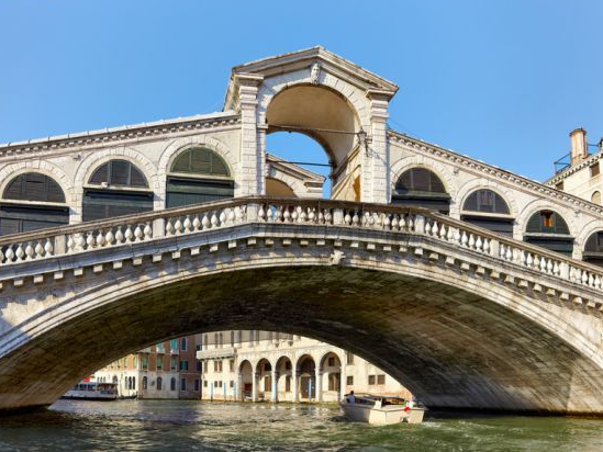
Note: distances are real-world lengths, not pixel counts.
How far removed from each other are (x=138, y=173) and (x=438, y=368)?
14927 millimetres

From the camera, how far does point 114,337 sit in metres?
26.2

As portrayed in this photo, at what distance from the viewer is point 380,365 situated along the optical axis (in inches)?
1454

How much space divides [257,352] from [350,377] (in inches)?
625

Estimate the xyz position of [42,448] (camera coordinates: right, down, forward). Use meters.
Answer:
(-6.17, 5.30, 18.34)

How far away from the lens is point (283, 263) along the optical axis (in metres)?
20.8

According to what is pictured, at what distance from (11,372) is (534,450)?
14.2 meters

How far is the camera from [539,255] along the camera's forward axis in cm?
2320

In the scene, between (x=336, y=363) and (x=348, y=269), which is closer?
(x=348, y=269)

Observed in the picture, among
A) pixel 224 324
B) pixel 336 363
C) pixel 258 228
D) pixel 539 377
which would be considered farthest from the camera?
pixel 336 363

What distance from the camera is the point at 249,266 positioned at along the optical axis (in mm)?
20535

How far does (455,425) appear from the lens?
85.1 feet

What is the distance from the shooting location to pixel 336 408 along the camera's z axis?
49542mm

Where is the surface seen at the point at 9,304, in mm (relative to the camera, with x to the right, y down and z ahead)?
(-7312, 1965, 19211)

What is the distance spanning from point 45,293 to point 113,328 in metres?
5.00

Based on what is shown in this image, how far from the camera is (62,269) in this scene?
757 inches

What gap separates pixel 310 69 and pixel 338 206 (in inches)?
239

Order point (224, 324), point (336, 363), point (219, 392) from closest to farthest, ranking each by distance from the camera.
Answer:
1. point (224, 324)
2. point (336, 363)
3. point (219, 392)

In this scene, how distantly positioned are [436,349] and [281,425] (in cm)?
660

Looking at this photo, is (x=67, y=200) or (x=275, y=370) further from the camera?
(x=275, y=370)

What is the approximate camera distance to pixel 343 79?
2548 cm

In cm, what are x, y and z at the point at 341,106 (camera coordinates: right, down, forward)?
(136, -412, 2668)

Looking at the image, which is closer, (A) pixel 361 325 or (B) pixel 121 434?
(B) pixel 121 434
